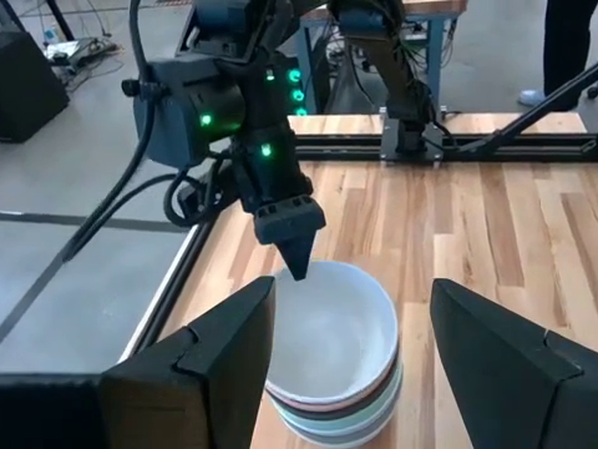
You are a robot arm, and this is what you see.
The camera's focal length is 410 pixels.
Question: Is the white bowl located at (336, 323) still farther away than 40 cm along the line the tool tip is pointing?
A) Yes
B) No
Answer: B) No

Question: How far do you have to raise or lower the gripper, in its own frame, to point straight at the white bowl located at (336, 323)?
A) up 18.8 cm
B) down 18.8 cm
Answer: B) down 18.8 cm

